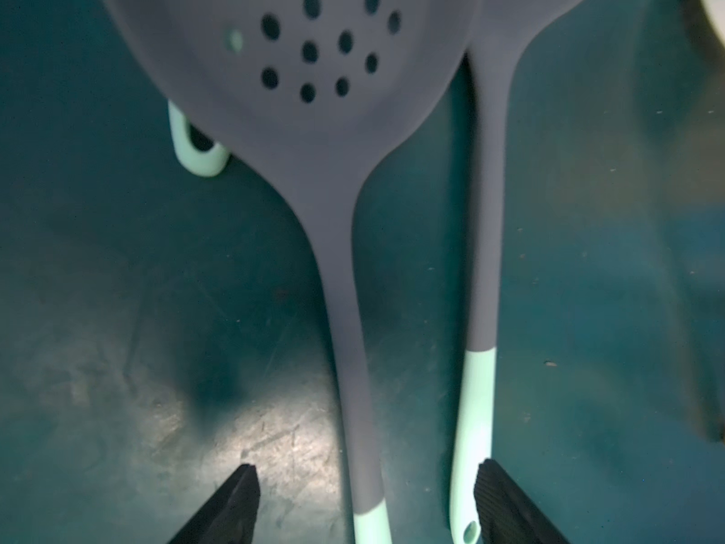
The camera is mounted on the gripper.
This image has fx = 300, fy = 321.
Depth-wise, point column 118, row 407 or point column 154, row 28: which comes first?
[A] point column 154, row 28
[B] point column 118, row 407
A

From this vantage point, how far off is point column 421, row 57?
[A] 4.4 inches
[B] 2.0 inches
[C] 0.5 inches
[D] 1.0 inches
A

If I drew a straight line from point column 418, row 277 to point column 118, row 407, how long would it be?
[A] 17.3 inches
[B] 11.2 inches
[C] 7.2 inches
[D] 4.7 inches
D

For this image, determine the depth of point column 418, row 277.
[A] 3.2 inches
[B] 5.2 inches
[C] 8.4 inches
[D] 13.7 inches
B

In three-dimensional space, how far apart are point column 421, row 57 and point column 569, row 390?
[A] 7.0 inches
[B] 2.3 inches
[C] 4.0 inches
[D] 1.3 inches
A

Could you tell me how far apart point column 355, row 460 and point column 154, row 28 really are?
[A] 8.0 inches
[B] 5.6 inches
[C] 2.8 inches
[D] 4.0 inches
B

